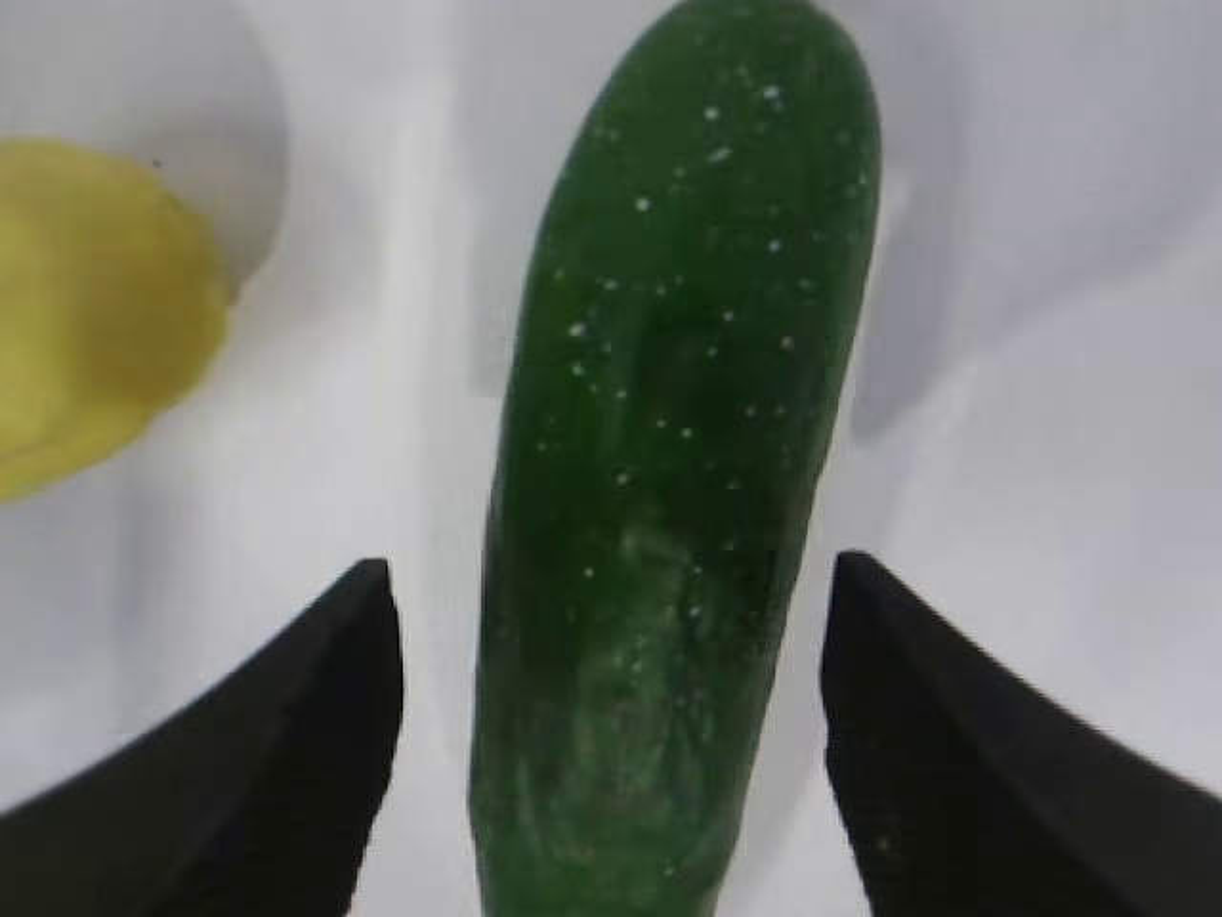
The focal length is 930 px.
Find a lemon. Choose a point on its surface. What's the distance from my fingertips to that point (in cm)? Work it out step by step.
Where the fingertips would meet: pixel (606, 620), depth ~ 12.1 cm
Lemon: pixel (84, 314), depth ~ 11.7 cm
Ahead = object depth - fingertip depth = 11.7 - 12.1 = -0.4 cm
Right of the fingertips ~ -6.5 cm
Down from the fingertips ~ -3.9 cm
Straight-line distance = sqrt(ahead**2 + right**2 + down**2) = sqrt((-0.4)**2 + (-6.5)**2 + (-3.9)**2) = 7.6 cm
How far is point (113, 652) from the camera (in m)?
0.179
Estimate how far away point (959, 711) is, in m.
0.082
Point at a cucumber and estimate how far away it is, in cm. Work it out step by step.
Pixel: (669, 478)
Edge pixels: (502, 427), (814, 494)
Apparent span = sqrt((814 - 502)**2 + (494 - 427)**2) = 319 px
Real span ~ 4.2 cm
Distance from the camera = focal length * real span / apparent span = 930 * 4.2 / 319 = 12.2 cm
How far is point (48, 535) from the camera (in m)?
0.172
